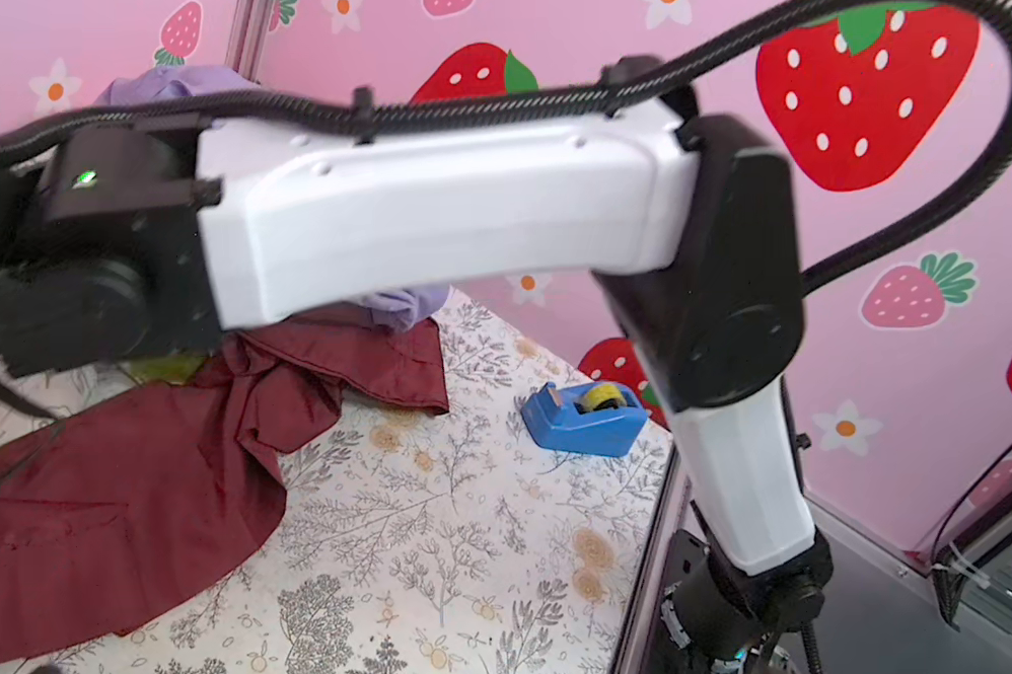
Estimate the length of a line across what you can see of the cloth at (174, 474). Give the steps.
True span ≈ 14.1 cm
Edges: (133, 390), (224, 576)
Span in the image = √((224 − 133)² + (576 − 390)²) = 207 px
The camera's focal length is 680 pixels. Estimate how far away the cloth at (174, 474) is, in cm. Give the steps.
Depth = focal length × true span ÷ span in the image = 680 × 14.1 ÷ 207 = 46.3 cm
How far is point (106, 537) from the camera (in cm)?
42.3
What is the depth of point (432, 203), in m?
0.22
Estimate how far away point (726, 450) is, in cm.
34.7
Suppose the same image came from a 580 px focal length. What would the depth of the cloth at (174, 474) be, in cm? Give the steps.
Depth = focal length × true span ÷ span in the image = 580 × 14.1 ÷ 207 = 39.5 cm
